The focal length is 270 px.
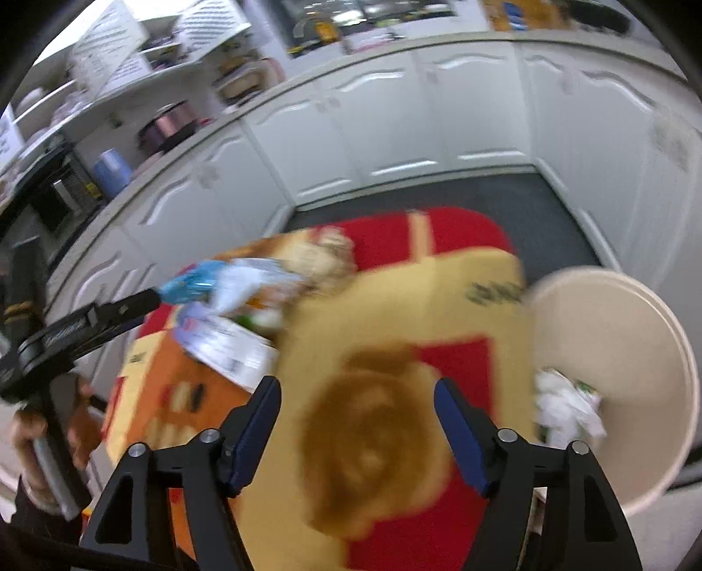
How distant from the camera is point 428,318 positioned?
0.20 meters

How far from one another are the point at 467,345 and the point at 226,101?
6.453 ft

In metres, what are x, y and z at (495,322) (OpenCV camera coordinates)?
(0.101, 0.007, 0.175)

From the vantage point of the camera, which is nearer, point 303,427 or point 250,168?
point 303,427

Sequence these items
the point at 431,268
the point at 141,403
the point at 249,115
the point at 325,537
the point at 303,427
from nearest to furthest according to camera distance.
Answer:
the point at 325,537 < the point at 303,427 < the point at 431,268 < the point at 141,403 < the point at 249,115

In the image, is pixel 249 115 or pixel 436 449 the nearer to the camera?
pixel 436 449

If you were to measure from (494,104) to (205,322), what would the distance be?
135.3 centimetres

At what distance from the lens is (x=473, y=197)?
3.544 ft

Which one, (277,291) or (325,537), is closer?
(325,537)

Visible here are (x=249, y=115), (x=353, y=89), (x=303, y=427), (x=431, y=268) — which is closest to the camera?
(x=303, y=427)

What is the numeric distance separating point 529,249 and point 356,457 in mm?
953

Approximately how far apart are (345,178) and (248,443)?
147.2 centimetres

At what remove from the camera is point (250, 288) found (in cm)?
21.4

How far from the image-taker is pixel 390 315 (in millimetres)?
213

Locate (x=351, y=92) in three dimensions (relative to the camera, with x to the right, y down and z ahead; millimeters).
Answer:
(-7, -988, 921)

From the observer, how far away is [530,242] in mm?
815

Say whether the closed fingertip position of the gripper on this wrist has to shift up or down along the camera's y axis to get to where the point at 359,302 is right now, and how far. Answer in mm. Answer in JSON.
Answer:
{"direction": "up", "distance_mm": 45}

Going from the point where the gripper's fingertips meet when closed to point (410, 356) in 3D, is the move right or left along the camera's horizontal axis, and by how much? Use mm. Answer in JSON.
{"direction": "right", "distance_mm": 39}

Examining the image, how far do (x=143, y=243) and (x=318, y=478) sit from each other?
0.90 meters

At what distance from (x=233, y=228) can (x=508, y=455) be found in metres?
1.24

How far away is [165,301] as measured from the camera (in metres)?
0.28

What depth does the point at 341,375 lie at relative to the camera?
19.7 centimetres

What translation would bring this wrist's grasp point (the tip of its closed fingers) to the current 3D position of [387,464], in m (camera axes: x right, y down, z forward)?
(0.020, 0.057, 0.018)

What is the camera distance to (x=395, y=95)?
0.91m

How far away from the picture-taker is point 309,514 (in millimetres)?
140

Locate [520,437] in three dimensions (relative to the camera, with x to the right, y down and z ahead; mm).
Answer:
(54, 40, 68)

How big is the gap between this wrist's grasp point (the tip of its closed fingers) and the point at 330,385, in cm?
7.1
